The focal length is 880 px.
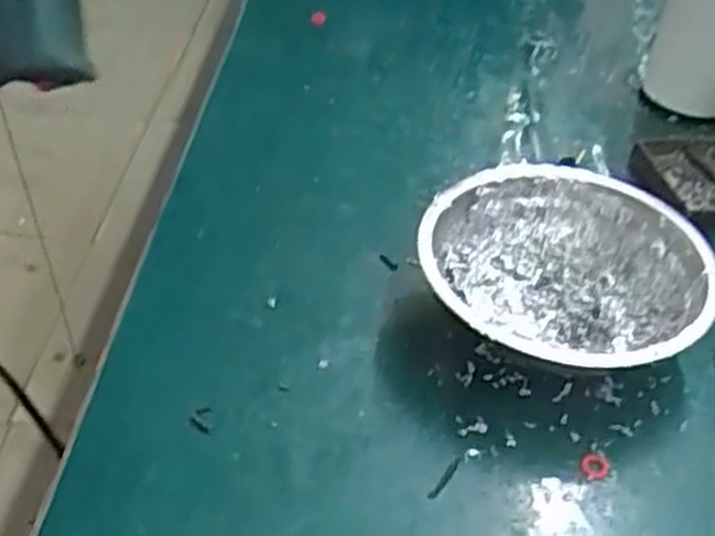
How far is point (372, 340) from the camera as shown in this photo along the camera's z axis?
1.292 ft

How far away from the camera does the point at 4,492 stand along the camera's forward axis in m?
1.114

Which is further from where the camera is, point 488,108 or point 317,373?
point 488,108

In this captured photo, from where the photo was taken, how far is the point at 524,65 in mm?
595

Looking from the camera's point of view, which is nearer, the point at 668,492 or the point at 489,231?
the point at 668,492

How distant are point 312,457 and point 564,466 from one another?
0.099 metres

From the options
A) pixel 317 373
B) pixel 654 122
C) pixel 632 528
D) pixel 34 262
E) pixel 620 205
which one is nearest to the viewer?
pixel 632 528

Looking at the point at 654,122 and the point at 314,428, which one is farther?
the point at 654,122

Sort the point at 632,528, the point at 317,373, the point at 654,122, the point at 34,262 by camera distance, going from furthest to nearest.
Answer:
1. the point at 34,262
2. the point at 654,122
3. the point at 317,373
4. the point at 632,528

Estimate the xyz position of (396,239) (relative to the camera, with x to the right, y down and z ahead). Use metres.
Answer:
(0.019, -0.014, 0.444)

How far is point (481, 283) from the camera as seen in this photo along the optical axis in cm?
40.6

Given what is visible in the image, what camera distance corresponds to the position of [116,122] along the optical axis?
182.6cm

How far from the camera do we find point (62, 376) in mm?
1353

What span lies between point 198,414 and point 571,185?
0.205 metres

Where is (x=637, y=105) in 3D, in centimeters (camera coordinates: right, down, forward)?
(16.4, -9.6, 51.6)

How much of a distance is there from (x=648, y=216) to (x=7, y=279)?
1240 millimetres

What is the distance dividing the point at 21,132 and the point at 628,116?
134.8 cm

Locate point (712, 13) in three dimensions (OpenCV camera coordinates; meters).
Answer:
(0.301, -0.216, 0.746)

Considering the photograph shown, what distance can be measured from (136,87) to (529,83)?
53.46 inches

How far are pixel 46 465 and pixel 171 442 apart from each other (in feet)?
2.901

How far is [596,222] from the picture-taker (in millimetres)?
424

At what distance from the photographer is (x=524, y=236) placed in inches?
16.85

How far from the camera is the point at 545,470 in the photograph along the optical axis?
340 mm
